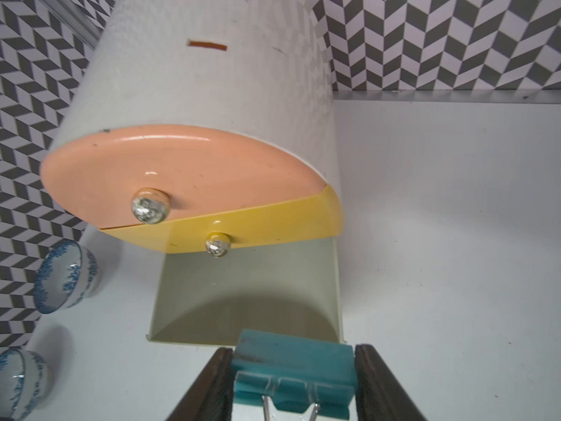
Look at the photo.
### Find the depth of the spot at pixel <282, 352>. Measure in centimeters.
8.7 centimeters.

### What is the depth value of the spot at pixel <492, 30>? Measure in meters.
0.285 meters.

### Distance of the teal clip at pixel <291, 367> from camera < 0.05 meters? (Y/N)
N.

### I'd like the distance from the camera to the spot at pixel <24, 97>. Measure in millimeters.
415 millimeters.

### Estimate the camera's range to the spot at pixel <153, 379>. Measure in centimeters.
32.3 centimeters.

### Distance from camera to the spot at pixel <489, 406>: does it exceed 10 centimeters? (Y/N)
Y.

